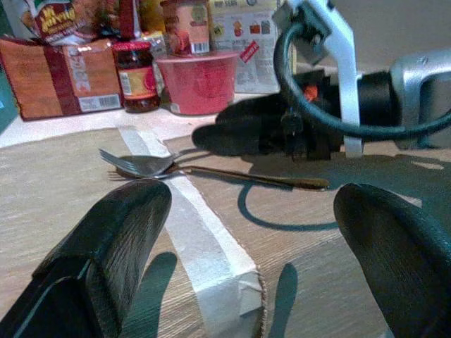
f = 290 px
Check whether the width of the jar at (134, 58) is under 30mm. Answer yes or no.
no

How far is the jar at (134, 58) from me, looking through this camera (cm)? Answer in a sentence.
The jar at (134, 58) has a depth from the camera of 42.8cm.

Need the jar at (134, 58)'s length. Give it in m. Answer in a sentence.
The longest measurement of the jar at (134, 58) is around 0.103m.

